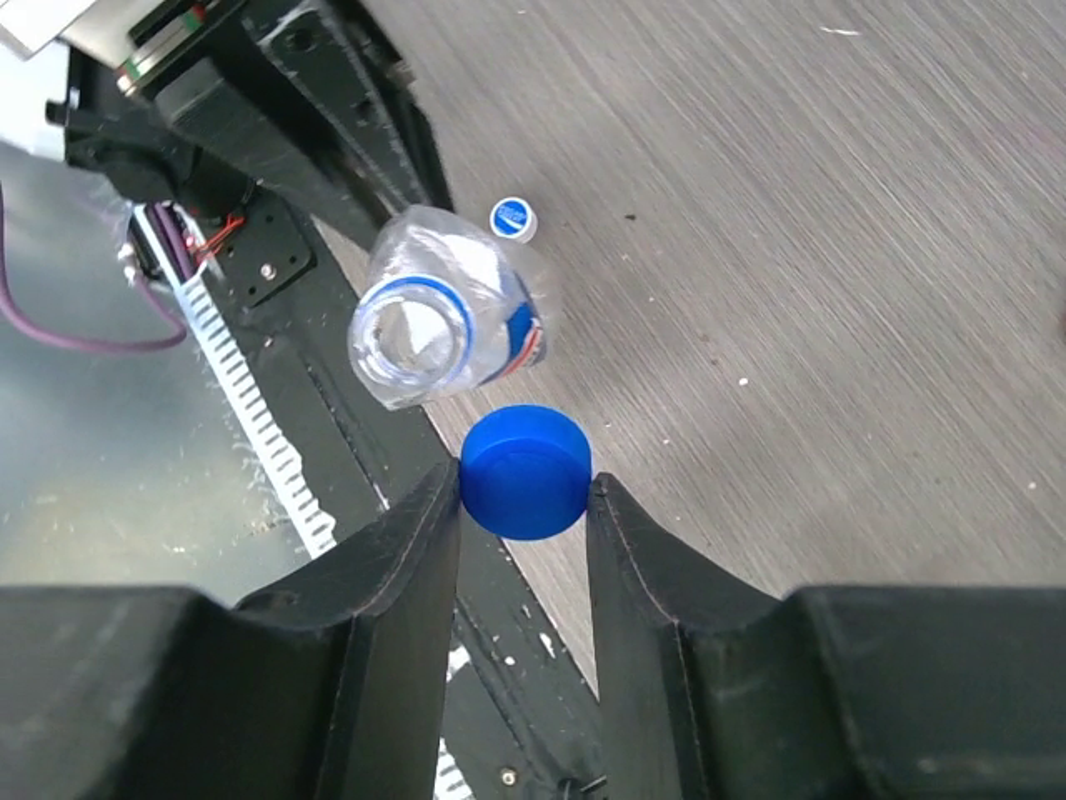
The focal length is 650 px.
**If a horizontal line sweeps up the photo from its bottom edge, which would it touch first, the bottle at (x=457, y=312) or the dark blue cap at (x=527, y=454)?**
The dark blue cap.

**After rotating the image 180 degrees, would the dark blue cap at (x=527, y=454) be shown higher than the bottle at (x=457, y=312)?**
Yes.

